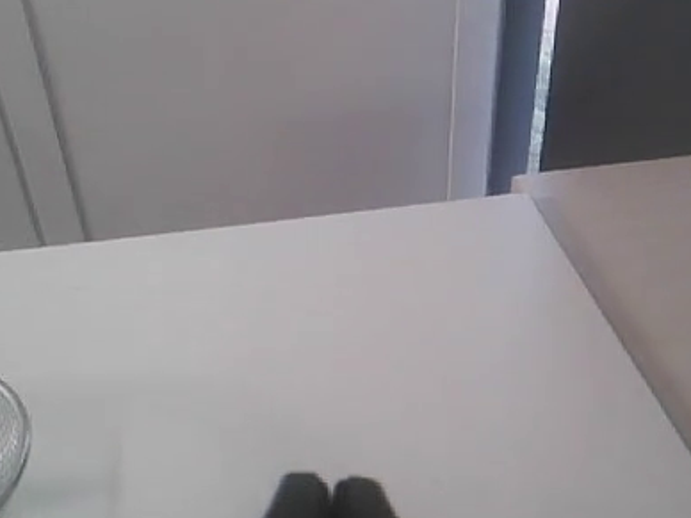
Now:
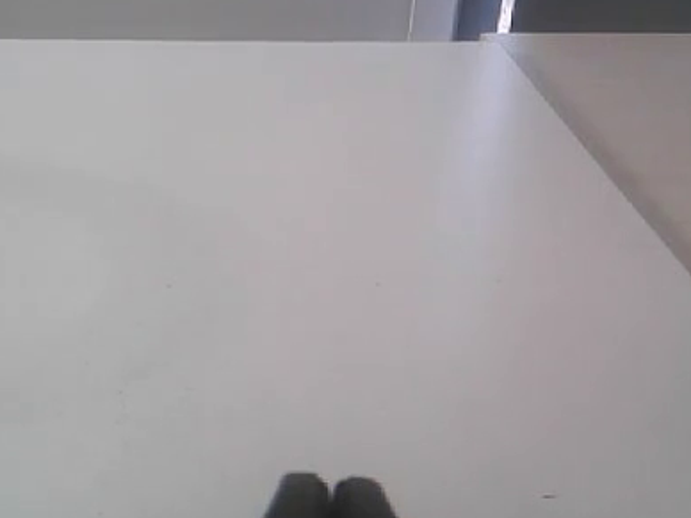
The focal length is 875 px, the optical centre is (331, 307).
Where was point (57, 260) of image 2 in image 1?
[191, 478]
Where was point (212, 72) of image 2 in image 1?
[287, 254]
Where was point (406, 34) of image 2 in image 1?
[449, 152]
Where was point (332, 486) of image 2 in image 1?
on the gripper
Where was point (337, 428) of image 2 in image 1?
out of view
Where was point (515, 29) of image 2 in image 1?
[547, 142]
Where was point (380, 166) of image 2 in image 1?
[433, 350]
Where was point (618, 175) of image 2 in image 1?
[634, 338]
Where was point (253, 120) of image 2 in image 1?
[326, 308]
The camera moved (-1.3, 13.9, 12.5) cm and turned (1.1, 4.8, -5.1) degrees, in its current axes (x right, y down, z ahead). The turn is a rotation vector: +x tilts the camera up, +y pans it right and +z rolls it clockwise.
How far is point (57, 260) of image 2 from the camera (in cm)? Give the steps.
Match in image 1: (191, 478)
Lens distortion: small
Without the rotation = (191, 478) rotated by (-1.1, -4.8, 5.1) degrees = (98, 482)
Shift in y = 482 - 260 = 222 px
Pixels from centre = 482 - 307 = 175 px
Depth = (focal length * move down - pixels from centre * move ahead) / shift = (875 * 13.9 - 175 * 12.5) / 222 = (12162.5 - 2187.5) / 222 = 9975 / 222 = 44.9 cm
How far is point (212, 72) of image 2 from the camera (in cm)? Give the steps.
Match in image 1: (287, 254)
Lens distortion: small
Without the rotation = (287, 254) rotated by (-1.1, -4.8, 5.1) degrees = (217, 263)
Shift in y = 263 - 72 = 191 px
Pixels from centre = 263 - 307 = -44 px
Depth = (focal length * move down - pixels from centre * move ahead) / shift = (875 * 13.9 - (-44) * 12.5) / 191 = (12162.5 - (-550)) / 191 = 12712.5 / 191 = 66.6 cm
